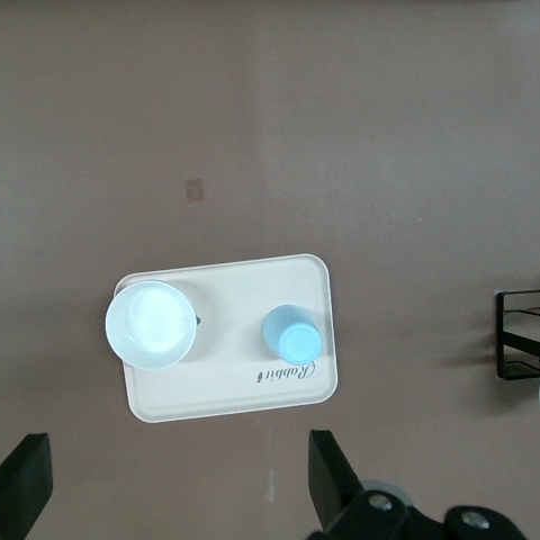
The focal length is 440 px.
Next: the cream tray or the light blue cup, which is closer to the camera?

light blue cup

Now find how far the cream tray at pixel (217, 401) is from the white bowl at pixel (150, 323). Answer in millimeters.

154

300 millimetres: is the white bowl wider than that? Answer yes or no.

No

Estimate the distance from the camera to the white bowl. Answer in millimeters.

611

